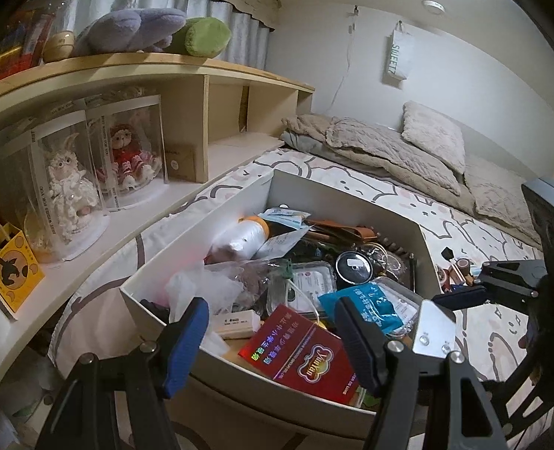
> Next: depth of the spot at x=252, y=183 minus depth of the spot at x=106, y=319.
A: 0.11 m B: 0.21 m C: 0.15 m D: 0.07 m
A
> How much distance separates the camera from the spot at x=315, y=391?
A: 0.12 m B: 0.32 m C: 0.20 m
A
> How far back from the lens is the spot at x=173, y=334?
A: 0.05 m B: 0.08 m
B
